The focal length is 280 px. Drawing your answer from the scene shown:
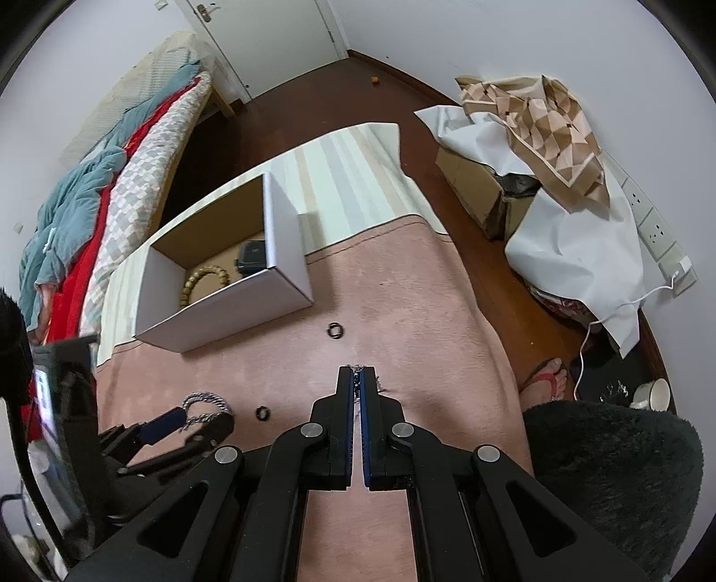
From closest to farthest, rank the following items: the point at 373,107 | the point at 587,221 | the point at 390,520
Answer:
the point at 390,520 → the point at 587,221 → the point at 373,107

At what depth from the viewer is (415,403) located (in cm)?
19.1

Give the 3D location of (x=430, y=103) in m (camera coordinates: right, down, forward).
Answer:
(0.357, -0.961, 1.029)

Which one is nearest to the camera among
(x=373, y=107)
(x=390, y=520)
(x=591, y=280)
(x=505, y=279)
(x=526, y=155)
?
(x=390, y=520)

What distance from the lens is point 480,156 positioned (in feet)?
1.782

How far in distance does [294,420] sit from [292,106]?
5.861ft

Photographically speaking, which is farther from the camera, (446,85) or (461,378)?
(446,85)

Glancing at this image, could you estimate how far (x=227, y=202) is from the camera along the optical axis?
250 mm

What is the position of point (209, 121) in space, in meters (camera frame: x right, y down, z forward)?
(-1.215, -1.513, 1.682)

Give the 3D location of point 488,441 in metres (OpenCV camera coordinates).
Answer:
(0.095, 0.099, 0.165)

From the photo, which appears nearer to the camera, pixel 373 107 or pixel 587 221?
pixel 587 221

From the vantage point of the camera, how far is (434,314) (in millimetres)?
212

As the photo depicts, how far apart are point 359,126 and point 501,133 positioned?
0.458 metres

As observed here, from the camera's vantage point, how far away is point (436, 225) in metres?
0.292

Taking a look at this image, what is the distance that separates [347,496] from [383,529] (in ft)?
0.130

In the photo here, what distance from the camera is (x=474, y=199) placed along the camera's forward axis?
0.616 meters

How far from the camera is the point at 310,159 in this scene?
1.094 feet

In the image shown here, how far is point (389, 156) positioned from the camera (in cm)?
32.8

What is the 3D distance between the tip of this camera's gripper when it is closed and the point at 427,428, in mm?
90

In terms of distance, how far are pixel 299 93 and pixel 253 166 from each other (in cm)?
80.3

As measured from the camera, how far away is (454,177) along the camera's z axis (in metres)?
0.664

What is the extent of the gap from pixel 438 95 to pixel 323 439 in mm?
1367

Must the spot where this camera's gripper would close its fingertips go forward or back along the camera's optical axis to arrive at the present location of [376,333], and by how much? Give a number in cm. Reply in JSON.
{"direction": "forward", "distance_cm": 9.0}

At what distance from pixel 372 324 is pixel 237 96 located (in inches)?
93.26

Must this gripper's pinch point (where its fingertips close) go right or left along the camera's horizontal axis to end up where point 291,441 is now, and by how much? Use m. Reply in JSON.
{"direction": "left", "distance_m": 0.020}

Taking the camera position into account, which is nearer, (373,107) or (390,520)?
(390,520)

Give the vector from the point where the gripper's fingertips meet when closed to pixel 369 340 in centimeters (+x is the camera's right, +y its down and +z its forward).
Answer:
(1.0, -0.8, 9.0)
